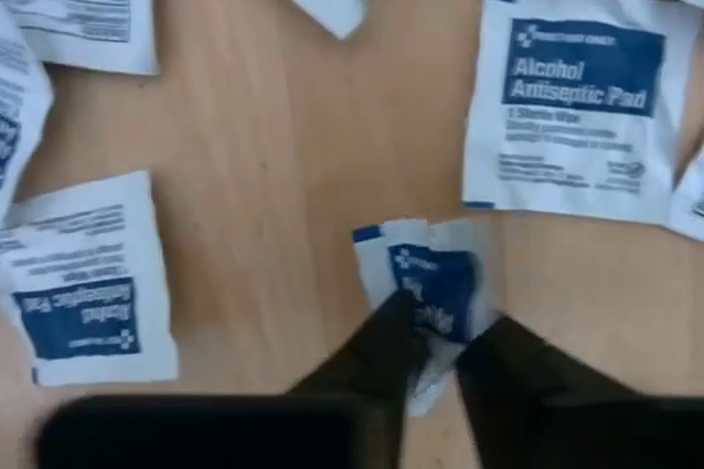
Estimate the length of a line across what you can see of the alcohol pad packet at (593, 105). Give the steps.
Actual size ≈ 4.5 cm
Edges: (473, 90), (681, 117)
Apparent size = √((681 − 473)² + (117 − 90)²) = 210 px
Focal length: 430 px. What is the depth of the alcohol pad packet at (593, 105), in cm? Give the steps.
Distance from the camera = focal length × actual size ÷ apparent size = 430 × 4.5 ÷ 210 = 9.2 cm
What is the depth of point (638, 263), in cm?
9.9
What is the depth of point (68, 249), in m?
0.09
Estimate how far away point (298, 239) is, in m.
0.09
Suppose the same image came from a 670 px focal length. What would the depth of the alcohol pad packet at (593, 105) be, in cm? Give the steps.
Distance from the camera = focal length × actual size ÷ apparent size = 670 × 4.5 ÷ 210 = 14.4 cm
